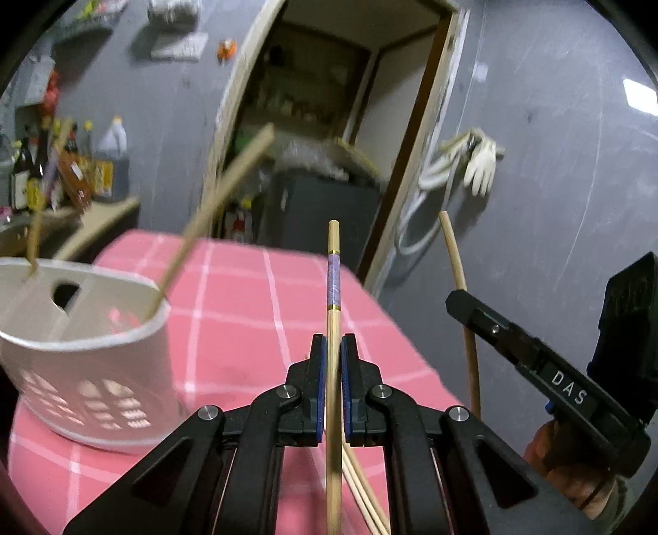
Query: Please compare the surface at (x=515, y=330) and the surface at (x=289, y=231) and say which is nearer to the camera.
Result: The surface at (x=515, y=330)
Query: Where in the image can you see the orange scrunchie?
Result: The camera can't see the orange scrunchie from here.
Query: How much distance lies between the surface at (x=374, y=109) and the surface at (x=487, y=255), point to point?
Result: ~1385 mm
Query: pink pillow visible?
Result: No
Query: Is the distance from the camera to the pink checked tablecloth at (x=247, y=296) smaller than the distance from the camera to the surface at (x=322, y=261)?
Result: Yes
